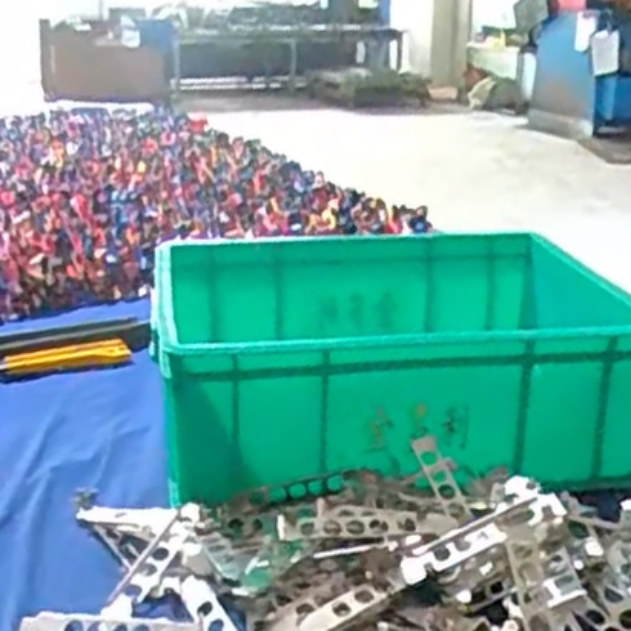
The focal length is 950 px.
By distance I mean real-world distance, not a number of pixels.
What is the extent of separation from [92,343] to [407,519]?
544 millimetres

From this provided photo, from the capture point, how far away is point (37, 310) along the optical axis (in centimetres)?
123.0

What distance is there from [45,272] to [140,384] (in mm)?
353

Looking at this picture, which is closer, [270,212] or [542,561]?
[542,561]

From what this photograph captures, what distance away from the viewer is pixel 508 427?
30.27 inches

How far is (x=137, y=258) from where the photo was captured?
1.322 meters

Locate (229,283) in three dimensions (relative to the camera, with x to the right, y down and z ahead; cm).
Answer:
(-9.0, -3.4, 99.8)

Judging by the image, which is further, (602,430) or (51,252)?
(51,252)

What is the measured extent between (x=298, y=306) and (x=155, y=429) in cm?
20.8

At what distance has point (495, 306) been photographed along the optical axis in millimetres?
1042

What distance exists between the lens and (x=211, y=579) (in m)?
0.654

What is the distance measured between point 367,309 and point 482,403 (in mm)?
282

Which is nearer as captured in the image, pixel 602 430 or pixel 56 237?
pixel 602 430

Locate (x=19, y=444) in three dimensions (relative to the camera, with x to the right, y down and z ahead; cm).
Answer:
(-27.3, 11.9, 87.7)

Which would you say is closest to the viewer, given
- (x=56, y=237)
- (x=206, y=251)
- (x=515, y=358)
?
(x=515, y=358)

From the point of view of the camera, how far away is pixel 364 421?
0.747m

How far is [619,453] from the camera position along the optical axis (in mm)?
795

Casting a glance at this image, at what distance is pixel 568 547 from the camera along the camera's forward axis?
2.064 feet

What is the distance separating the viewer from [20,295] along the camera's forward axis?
1.248 m

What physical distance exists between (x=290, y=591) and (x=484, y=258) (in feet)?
1.692

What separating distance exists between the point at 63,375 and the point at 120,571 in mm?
410

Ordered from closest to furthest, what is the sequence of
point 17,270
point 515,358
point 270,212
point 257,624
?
point 257,624 → point 515,358 → point 17,270 → point 270,212

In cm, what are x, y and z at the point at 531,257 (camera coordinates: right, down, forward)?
(23.6, -6.4, 104.1)
